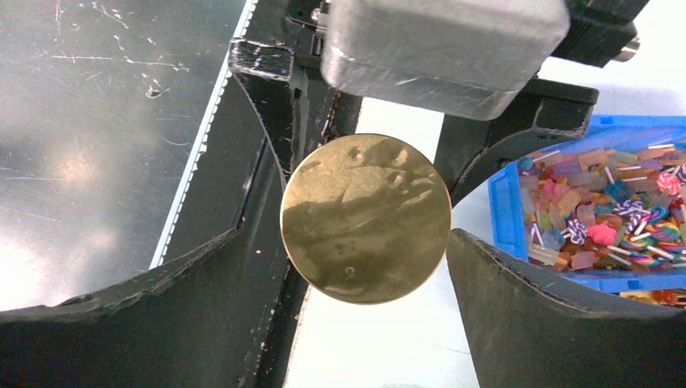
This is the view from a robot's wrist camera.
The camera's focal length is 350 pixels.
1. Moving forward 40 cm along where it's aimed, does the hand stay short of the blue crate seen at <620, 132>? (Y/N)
N
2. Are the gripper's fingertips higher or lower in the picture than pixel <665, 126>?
Lower
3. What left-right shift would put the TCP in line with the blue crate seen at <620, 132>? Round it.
Right by 26 cm
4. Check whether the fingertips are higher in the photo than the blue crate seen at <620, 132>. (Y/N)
N
